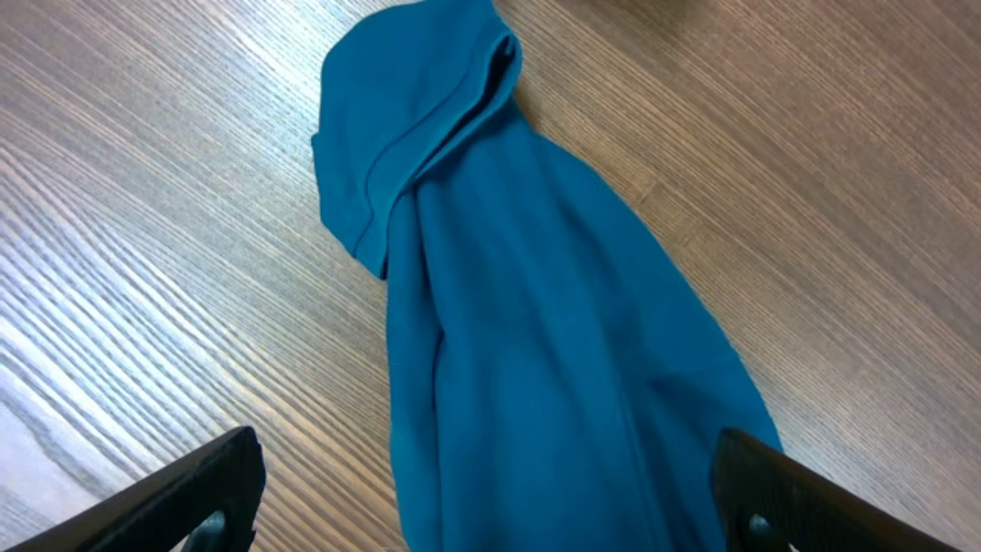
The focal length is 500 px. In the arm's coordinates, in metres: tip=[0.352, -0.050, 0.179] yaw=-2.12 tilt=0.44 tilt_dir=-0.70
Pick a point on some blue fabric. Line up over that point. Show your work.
Blue fabric: pixel (574, 384)
Where the gripper would land: (468, 342)
Offset right in the picture ≈ 0.051 m
Offset up in the picture ≈ -0.020 m
Picture right, in the arm's axes = (cos(yaw), sin(yaw)) = (cos(-2.12), sin(-2.12)) = (-0.522, -0.853)
Picture up, in the arm's axes = (-sin(yaw), cos(yaw)) = (0.853, -0.522)
Move = offset right · picture right + offset up · picture up = 0.051 · (-0.522, -0.853) + (-0.020) · (0.853, -0.522) = (-0.044, -0.033) m
Target = tip + move = (0.352, -0.050) + (-0.044, -0.033) = (0.308, -0.083) m
Length of the move = √((-0.044)² + (-0.033)²) = 0.055 m
Lined up before moving (within 0.02 m)? 0.055 ≥ 0.02, so no
